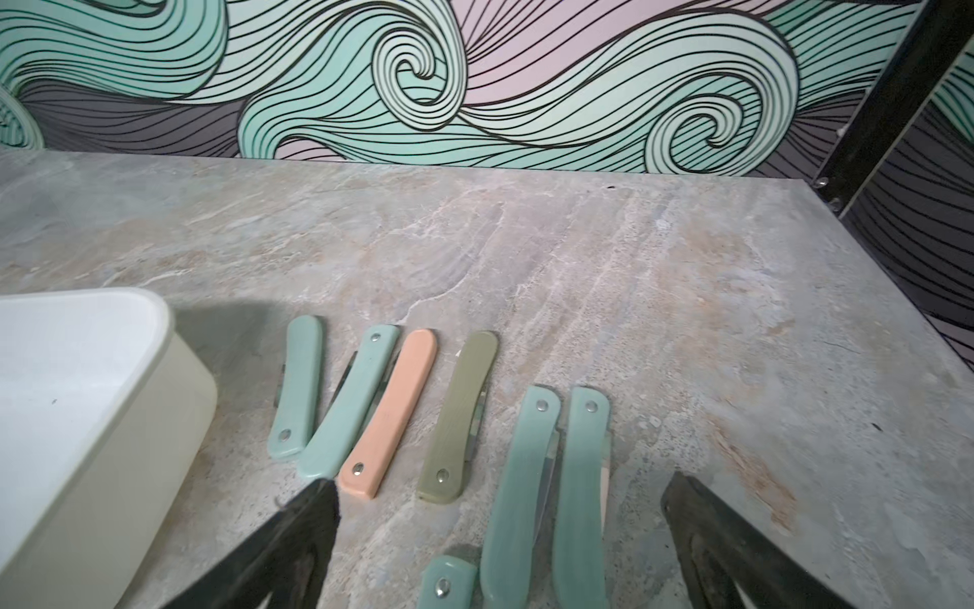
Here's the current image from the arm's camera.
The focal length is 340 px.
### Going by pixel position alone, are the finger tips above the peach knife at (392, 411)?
No.

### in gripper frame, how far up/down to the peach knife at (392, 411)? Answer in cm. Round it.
The gripper should go 5 cm down.

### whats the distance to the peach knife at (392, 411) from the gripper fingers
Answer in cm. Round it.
Distance is 11 cm.

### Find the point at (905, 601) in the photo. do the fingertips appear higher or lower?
In the photo, the fingertips appear higher than the point at (905, 601).

